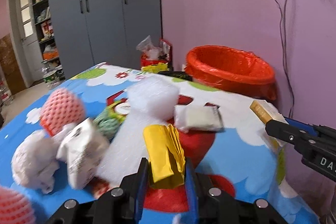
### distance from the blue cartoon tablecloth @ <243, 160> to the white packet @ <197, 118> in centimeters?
8.8 cm.

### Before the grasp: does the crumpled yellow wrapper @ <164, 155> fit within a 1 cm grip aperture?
Nope.

